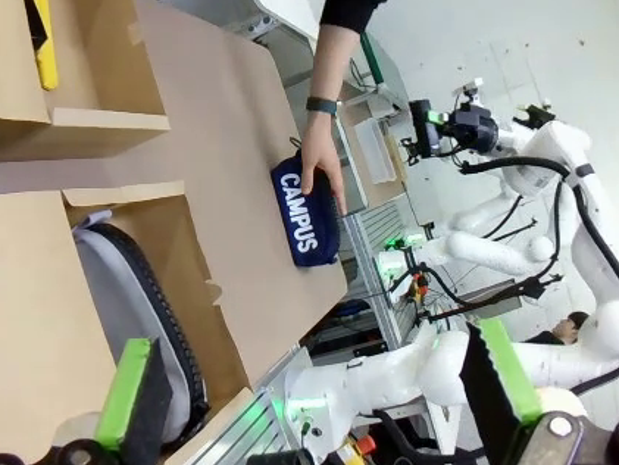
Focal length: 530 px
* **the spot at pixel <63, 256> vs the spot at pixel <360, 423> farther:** spot at pixel <360, 423>
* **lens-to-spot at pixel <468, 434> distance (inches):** 94.9
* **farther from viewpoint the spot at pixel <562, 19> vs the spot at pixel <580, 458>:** spot at pixel <562, 19>
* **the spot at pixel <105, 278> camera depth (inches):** 17.2
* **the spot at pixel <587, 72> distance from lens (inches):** 115.0
